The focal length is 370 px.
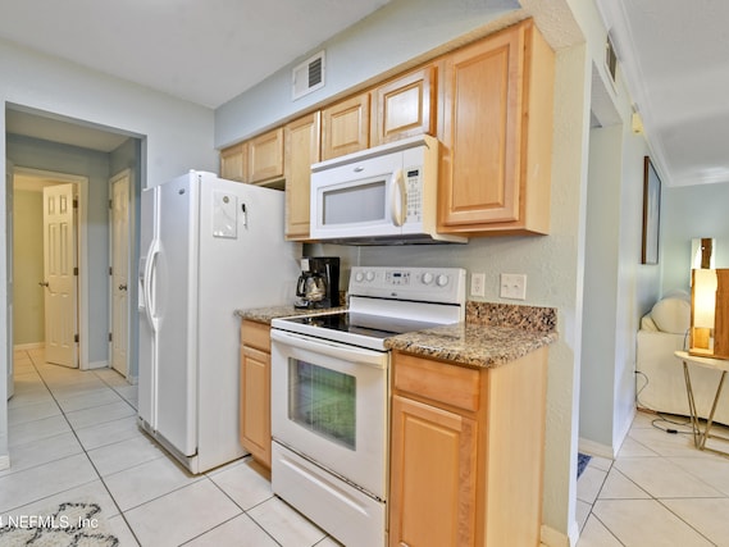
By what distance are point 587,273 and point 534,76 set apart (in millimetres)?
1408

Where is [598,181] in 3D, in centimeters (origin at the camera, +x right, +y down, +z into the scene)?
(147, -58, 233)

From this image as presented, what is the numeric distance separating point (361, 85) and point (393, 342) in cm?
142

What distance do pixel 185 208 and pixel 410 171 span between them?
130 centimetres

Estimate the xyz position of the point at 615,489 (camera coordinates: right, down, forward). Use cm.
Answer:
(137, 118, 203)

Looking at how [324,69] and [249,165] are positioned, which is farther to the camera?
[249,165]

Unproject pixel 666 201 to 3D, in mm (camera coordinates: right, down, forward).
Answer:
(4353, -1034, 5349)

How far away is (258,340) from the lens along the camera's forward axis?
6.97ft

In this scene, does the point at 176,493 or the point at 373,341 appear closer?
the point at 373,341

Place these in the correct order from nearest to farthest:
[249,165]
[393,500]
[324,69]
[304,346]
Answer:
[393,500]
[304,346]
[324,69]
[249,165]

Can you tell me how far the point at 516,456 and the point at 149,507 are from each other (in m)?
1.74

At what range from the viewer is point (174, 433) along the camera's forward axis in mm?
2207

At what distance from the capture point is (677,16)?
1.87 meters

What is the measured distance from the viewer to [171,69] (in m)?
2.56

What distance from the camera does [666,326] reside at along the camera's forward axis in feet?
10.1

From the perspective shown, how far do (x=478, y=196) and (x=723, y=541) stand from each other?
6.21 ft

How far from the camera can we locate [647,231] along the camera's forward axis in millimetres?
3100

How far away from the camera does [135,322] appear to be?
11.9 feet

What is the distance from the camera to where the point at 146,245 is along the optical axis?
248 centimetres

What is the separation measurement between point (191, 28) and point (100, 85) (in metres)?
0.97

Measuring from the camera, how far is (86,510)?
5.89 ft

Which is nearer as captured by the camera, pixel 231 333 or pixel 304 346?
pixel 304 346

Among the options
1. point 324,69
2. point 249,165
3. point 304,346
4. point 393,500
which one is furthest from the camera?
point 249,165
